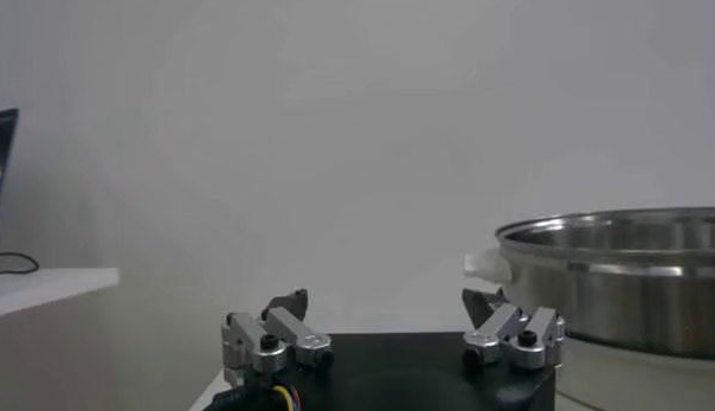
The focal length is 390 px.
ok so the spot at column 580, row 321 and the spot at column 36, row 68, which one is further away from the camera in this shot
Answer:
That's the spot at column 36, row 68.
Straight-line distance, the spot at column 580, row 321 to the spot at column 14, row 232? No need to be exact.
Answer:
My estimate is 93 cm.
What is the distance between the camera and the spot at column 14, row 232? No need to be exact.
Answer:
Somewhere near 74 cm.
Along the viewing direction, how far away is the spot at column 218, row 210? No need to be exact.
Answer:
I'd estimate 71 cm.
